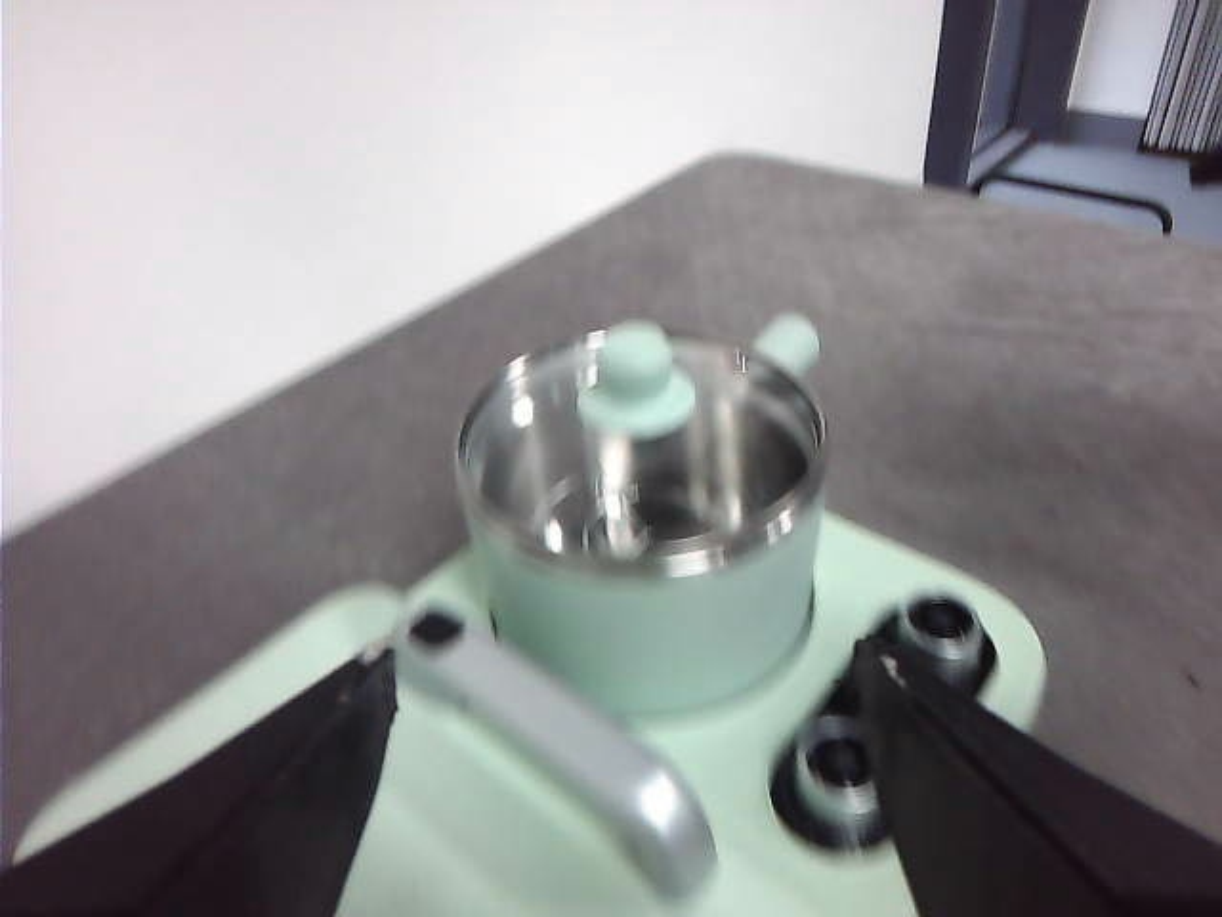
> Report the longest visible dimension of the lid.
~15.6 cm
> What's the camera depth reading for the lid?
~36.0 cm
